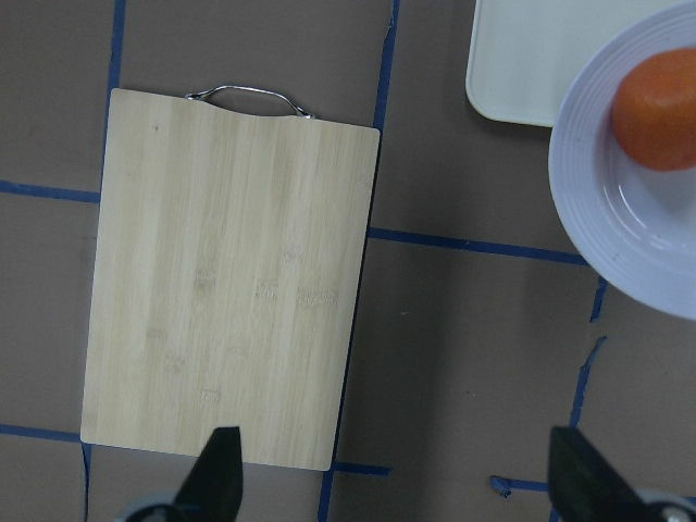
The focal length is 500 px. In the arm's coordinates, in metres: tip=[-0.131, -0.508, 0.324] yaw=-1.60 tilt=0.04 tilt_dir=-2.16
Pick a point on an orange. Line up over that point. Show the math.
Orange: pixel (654, 111)
Spot straight below the gripper: (353, 281)
Offset right in the image ≈ 0.177 m
Offset up in the image ≈ 0.127 m
Image right, in the arm's axes = (cos(yaw), sin(yaw)) = (cos(-1.60), sin(-1.60)) = (-0.029, -1.000)
Image up, in the arm's axes = (-sin(yaw), cos(yaw)) = (1.000, -0.029)
Move = offset right × image right + offset up × image up = 0.177 × (-0.029, -1.000) + 0.127 × (1.000, -0.029) = (0.122, -0.181) m
Target = tip + move = (-0.131, -0.508) + (0.122, -0.181) = (-0.009, -0.689) m
Distance to move = √(0.122² + (-0.181)²) = 0.218 m
Already lined up (within 0.02 m)? 0.218 ≥ 0.02, so no
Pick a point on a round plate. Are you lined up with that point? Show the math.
Round plate: pixel (626, 214)
Spot straight below the gripper: (353, 281)
Offset right in the image ≈ 0.181 m
Offset up in the image ≈ 0.064 m
Image right, in the arm's axes = (cos(yaw), sin(yaw)) = (cos(-1.60), sin(-1.60)) = (-0.029, -1.000)
Image up, in the arm's axes = (-sin(yaw), cos(yaw)) = (1.000, -0.029)
Move = offset right × image right + offset up × image up = 0.181 × (-0.029, -1.000) + 0.064 × (1.000, -0.029) = (0.059, -0.183) m
Target = tip + move = (-0.131, -0.508) + (0.059, -0.183) = (-0.072, -0.691) m
Distance to move = √(0.059² + (-0.183)²) = 0.192 m
Lined up (within 0.02 m)? 0.192 ≥ 0.02, so no
